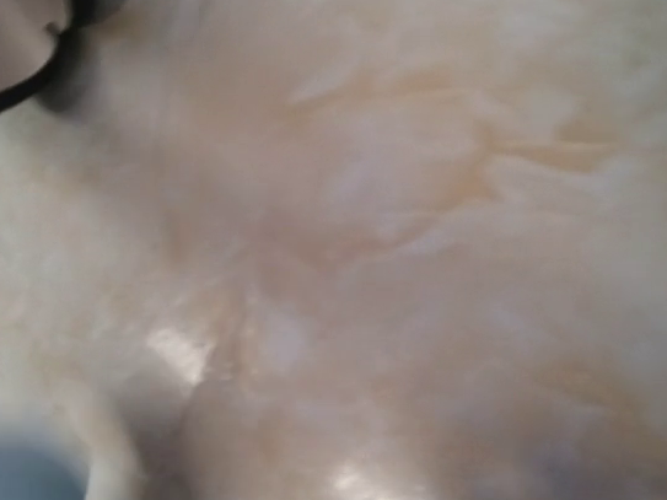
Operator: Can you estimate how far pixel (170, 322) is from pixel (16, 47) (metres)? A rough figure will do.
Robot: About 0.12 metres.
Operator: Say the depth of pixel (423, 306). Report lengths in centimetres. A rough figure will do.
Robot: About 14 centimetres.
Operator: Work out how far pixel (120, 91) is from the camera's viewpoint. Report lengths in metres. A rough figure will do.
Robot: About 0.19 metres.
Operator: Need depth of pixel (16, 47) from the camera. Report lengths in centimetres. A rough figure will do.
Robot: About 20 centimetres.
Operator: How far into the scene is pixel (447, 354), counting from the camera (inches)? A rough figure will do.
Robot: About 5 inches.
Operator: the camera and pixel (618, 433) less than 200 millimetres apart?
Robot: Yes.
